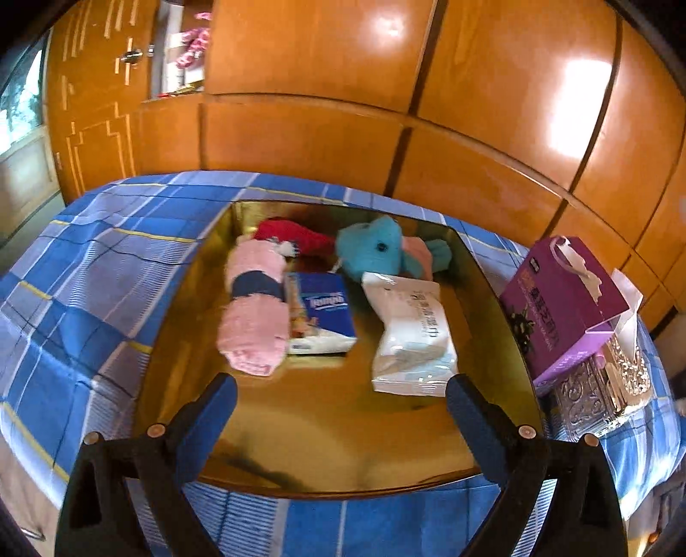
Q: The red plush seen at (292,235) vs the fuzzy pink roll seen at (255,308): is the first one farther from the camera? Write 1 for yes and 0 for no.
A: 1
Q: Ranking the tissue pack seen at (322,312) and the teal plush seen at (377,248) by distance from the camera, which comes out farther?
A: teal plush
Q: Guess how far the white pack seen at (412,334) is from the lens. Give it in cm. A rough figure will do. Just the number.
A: 20
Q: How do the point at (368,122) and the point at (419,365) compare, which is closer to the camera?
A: point at (419,365)
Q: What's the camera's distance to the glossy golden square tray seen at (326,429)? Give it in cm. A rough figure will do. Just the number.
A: 17
